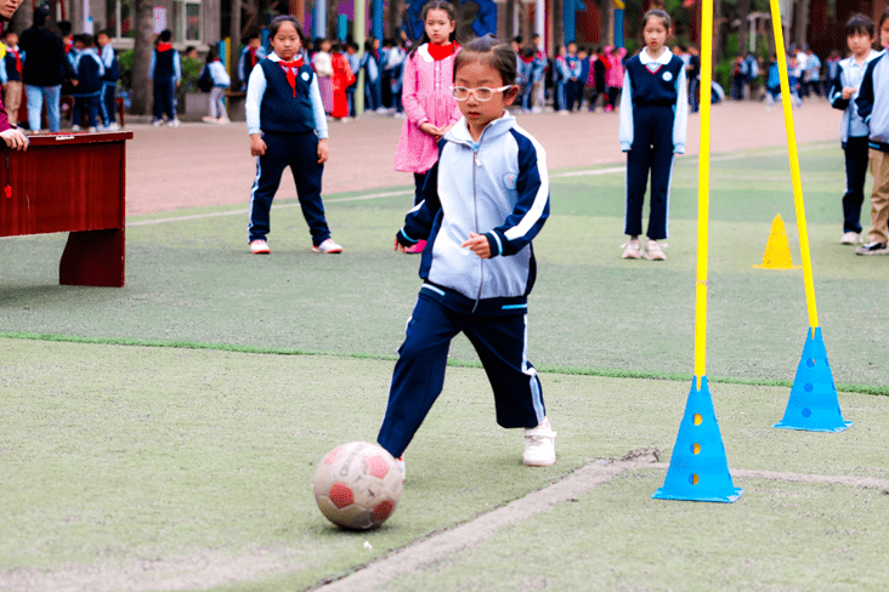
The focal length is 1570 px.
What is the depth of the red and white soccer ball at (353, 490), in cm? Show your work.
Opposite edges: (313, 485), (403, 485)
True size ≈ 25.0 cm
Size in the image = 403 - 313 = 90 px
Distance from the camera = focal length · true size / size in the image = 1570 · 25.0 / 90 = 436.1 cm
